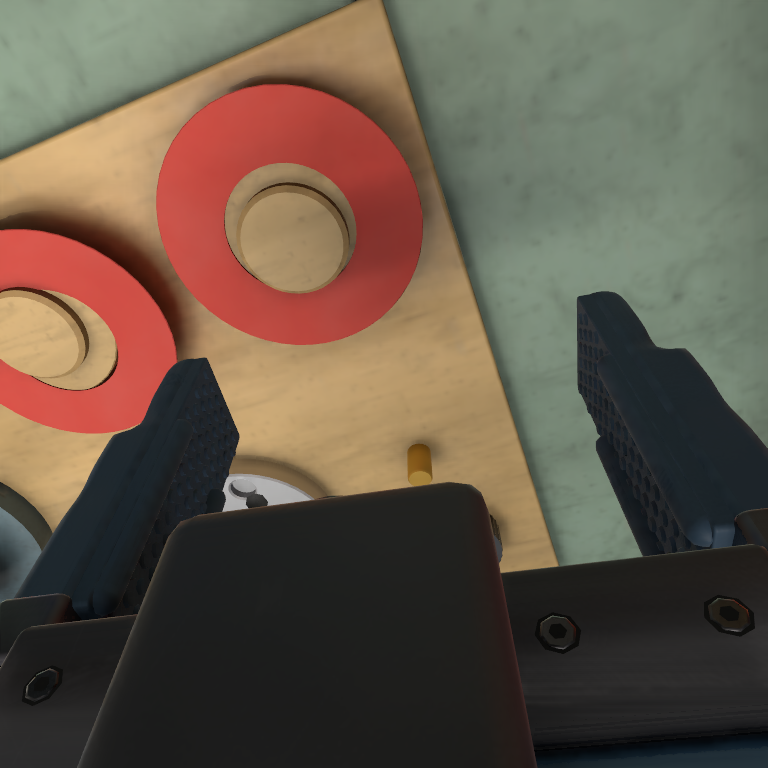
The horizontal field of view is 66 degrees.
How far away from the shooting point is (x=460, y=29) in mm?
223

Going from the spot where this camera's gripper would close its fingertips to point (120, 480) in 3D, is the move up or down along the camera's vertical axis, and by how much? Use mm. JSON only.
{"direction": "down", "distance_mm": 22}

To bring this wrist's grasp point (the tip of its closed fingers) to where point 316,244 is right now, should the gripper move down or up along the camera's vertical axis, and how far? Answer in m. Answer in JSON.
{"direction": "up", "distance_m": 0.051}

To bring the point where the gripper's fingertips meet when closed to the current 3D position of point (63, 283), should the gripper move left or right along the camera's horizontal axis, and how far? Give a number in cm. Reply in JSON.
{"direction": "left", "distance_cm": 13.7}

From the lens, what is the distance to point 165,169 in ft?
0.72

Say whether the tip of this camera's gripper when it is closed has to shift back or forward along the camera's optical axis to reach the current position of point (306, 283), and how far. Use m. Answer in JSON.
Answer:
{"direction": "forward", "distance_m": 0.081}

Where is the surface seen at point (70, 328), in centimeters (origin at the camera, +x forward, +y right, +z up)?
(25.3, -13.4, 2.4)

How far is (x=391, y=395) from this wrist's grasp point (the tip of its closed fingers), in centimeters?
14.7

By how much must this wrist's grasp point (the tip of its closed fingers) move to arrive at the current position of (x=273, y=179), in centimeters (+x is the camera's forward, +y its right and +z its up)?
(6.4, -4.4, 7.3)

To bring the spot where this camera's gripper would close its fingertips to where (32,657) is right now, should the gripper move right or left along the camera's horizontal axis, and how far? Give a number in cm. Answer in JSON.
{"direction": "left", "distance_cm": 4.7}

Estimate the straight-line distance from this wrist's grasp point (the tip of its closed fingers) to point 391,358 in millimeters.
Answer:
134

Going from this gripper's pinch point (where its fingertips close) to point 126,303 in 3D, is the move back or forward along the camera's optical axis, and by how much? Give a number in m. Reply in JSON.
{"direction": "forward", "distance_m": 0.094}

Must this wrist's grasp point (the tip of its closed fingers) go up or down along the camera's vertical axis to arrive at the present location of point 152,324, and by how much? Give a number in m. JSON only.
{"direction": "up", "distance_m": 0.022}

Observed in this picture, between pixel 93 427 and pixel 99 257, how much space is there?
92mm

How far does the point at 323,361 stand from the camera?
29.4cm

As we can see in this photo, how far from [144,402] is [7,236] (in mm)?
89

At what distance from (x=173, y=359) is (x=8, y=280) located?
0.238 ft

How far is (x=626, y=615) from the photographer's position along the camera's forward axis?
0.07 meters

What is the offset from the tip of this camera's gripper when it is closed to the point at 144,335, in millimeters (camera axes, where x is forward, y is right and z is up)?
(102, -108, 18)

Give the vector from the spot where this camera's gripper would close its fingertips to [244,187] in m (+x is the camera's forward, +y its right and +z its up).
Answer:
(0.066, -0.056, 0.071)
